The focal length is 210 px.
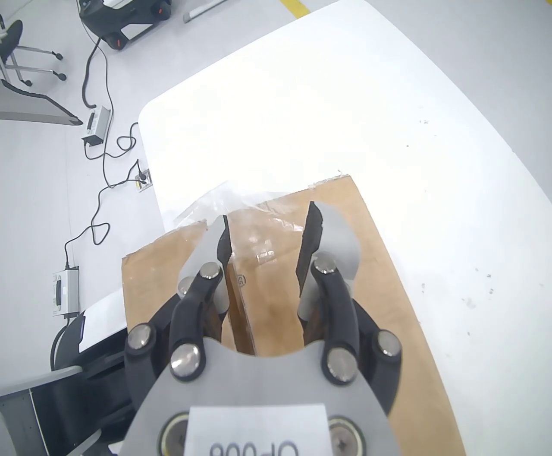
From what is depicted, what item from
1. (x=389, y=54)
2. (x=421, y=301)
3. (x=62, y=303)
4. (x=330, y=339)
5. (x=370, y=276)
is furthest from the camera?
(x=62, y=303)

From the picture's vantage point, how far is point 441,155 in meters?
0.309

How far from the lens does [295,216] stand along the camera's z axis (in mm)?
168

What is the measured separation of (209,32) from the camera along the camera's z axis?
1363 mm

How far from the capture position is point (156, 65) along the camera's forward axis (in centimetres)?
139.5

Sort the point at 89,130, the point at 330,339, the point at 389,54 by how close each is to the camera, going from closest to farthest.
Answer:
the point at 330,339 → the point at 389,54 → the point at 89,130

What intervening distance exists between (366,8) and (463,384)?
695mm

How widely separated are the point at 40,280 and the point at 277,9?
2329mm

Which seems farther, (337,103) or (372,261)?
(337,103)

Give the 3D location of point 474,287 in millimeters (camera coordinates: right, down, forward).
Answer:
(286, 91, 263)

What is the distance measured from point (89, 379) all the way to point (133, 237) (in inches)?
27.06

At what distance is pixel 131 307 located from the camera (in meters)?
0.187

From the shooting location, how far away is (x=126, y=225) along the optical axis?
1.141 m

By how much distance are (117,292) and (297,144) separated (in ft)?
2.547

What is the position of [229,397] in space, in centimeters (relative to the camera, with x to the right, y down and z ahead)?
(-1.0, 4.5, 5.1)

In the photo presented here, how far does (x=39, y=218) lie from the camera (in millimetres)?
1314

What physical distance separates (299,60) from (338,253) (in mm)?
475

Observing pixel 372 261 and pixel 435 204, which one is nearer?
pixel 372 261

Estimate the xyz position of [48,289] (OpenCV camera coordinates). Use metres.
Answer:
(-1.332, 0.406, 1.170)

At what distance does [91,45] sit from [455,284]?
2.840m

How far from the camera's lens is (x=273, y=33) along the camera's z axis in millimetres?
442

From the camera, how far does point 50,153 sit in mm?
1436
